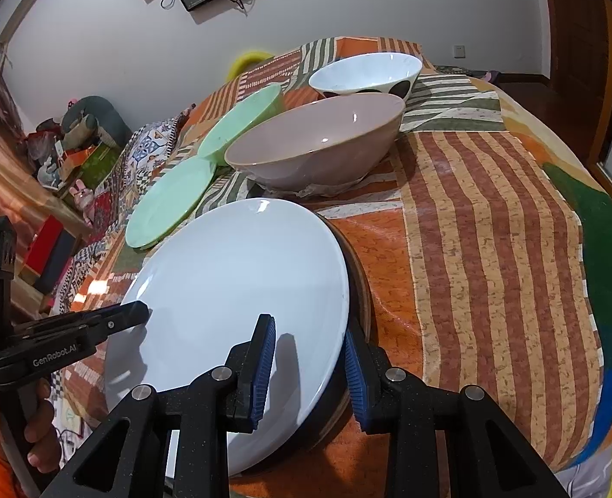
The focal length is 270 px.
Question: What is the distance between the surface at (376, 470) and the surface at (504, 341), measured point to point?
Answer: About 9.6 cm

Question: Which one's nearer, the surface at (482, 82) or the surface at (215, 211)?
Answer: The surface at (215, 211)

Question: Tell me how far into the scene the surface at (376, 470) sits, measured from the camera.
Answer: About 9.2 cm

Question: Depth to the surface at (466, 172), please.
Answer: About 16.3 cm

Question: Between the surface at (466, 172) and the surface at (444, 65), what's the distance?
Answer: About 155.2 cm

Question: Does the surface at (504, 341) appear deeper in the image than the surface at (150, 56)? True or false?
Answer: False

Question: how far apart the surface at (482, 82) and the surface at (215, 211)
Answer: About 40.4 cm

